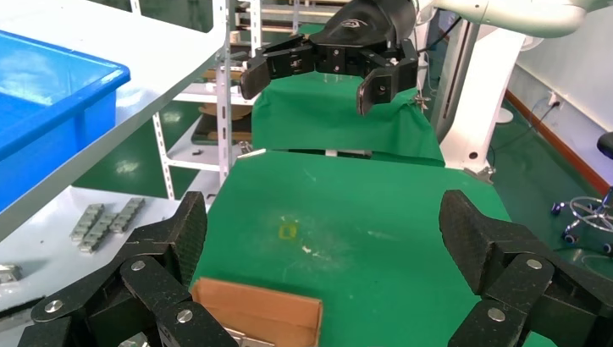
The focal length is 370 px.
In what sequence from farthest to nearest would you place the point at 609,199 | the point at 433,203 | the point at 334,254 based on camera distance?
the point at 609,199 → the point at 433,203 → the point at 334,254

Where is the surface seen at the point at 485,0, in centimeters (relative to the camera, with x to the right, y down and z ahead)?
(25.6, -24.8, 53.3)

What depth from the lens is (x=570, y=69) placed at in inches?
109.14

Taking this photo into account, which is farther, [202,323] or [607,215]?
[607,215]

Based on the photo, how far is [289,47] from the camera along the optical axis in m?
0.347

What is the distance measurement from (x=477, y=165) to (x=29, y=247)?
191.9 cm

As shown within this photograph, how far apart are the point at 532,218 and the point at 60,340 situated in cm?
247.5

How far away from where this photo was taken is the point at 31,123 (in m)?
0.272

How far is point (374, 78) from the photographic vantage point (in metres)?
0.276

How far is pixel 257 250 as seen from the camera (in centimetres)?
63.2

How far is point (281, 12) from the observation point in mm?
2369

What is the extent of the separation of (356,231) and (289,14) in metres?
2.028

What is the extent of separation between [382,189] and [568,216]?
1.941 meters

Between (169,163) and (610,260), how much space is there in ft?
7.194

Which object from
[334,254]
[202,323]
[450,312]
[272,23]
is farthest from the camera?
[272,23]

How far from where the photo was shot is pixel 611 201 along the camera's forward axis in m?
1.921

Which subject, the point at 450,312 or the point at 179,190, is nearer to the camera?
the point at 450,312

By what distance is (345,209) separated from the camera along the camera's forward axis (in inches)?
29.18

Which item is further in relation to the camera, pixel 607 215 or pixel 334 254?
pixel 607 215

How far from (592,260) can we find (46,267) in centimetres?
227.2

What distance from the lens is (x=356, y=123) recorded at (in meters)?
1.367

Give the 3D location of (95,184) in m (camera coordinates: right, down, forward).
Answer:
(-1.227, 0.061, 2.094)

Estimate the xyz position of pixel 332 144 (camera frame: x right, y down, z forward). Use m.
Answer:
(0.097, -0.111, 1.409)
